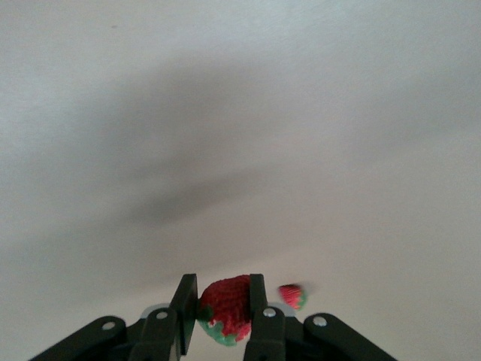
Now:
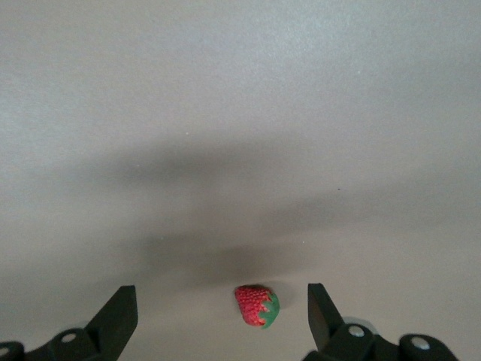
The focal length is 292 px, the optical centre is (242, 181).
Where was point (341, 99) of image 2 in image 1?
[343, 184]
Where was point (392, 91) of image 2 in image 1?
[373, 178]
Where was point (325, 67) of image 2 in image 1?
[333, 168]
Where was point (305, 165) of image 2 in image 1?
[321, 219]
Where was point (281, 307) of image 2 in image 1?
[306, 294]
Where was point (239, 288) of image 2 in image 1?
[281, 285]
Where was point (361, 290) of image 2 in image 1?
[354, 282]
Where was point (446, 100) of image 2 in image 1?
[405, 181]
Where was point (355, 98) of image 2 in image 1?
[351, 183]
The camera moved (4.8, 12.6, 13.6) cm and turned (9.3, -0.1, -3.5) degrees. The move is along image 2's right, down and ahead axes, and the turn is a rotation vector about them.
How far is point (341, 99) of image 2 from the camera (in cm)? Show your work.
In image 1: (343, 184)
Lens distortion: small
Corrected for the turn = (343, 184) rotated by (-9.3, 0.1, 3.5) degrees = (343, 238)
Parallax in y = 238 − 99 = 139 px
Pixels from centre = 238 − 181 = 57 px
Depth = (focal length × move down − pixels from centre × move ahead) ÷ parallax = (292 × 12.6 − 57 × 13.6) ÷ 139 = (3679.2 − 775.2) ÷ 139 = 2904 ÷ 139 = 20.9 cm
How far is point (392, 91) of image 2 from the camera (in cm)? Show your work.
In image 1: (373, 178)
Lens distortion: small
Corrected for the turn = (373, 178) rotated by (-9.3, 0.1, 3.5) degrees = (374, 234)
Parallax in y = 234 − 91 = 143 px
Pixels from centre = 234 − 181 = 53 px
Depth = (focal length × move down − pixels from centre × move ahead) ÷ parallax = (292 × 12.6 − 53 × 13.6) ÷ 143 = (3679.2 − 720.8) ÷ 143 = 2958.4 ÷ 143 = 20.7 cm
